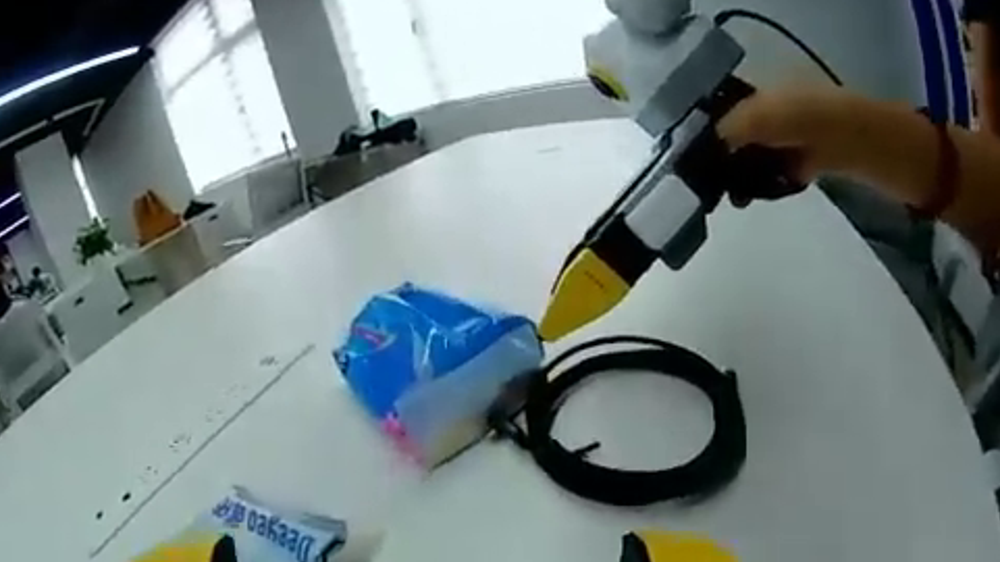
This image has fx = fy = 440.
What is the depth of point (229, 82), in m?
2.97
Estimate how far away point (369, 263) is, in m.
0.61
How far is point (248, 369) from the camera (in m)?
0.43
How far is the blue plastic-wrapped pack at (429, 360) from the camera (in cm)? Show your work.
True span ≈ 9.5 cm
Edges: (379, 421), (475, 306)
Apparent span = sqrt((475 - 379)^2 + (421 - 306)^2) = 150 px
Distance = focal length * true span / apparent span = 440 * 9.5 / 150 = 27.9 cm
